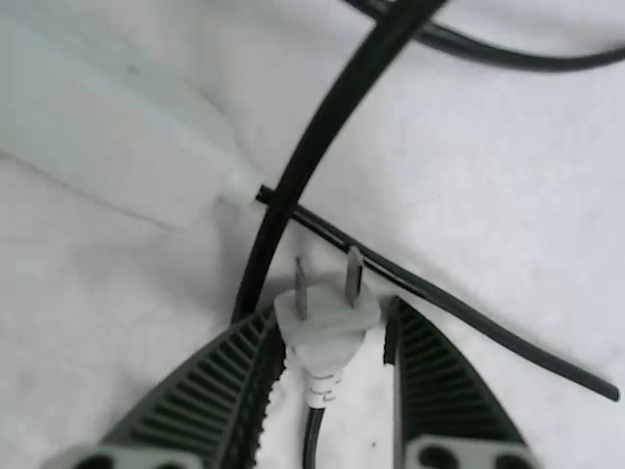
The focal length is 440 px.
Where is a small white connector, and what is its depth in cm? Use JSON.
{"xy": [324, 319], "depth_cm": 11.8}
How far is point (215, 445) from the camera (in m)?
0.084
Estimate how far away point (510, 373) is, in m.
0.162
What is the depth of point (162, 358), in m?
0.133
